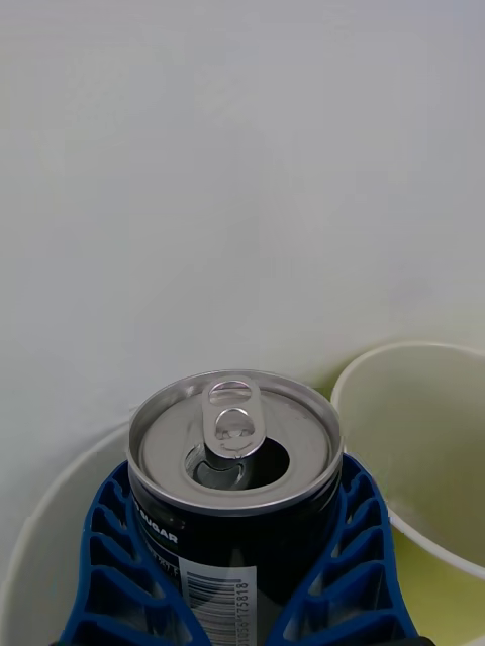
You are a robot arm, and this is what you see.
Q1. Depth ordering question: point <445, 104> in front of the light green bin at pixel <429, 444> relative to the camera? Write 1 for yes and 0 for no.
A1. 1

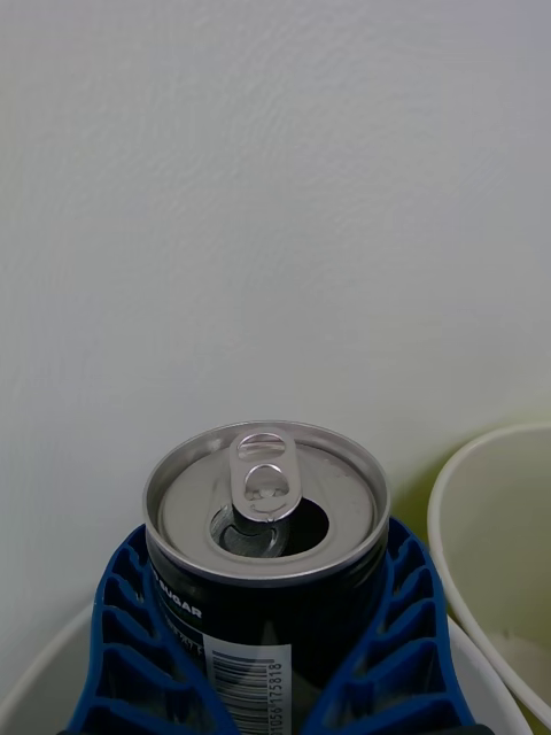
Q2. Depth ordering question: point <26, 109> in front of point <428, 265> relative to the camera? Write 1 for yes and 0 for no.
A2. 1

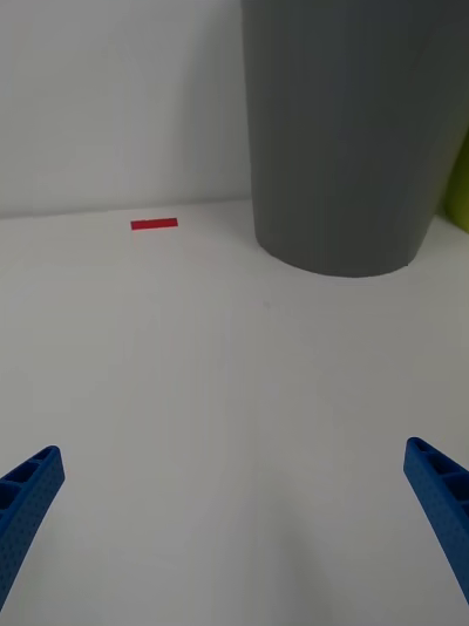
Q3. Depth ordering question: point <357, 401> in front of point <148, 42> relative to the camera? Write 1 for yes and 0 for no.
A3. 1

